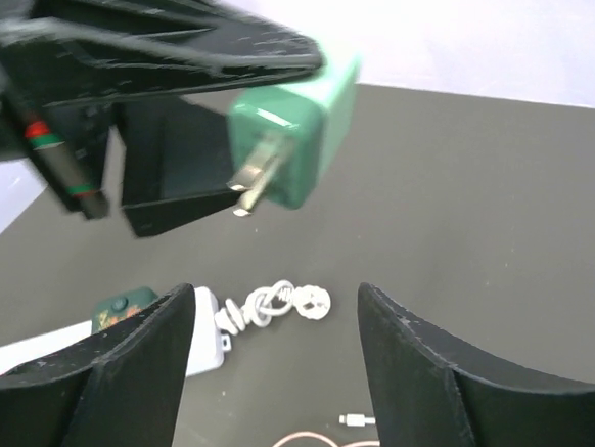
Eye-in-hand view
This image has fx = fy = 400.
Please estimate the fingertips' distance from the light green plug at column 287, row 127. About 2.5 inches.
How big is the gap between the gripper tips and the white power strip at column 210, row 345? About 9.8 inches.
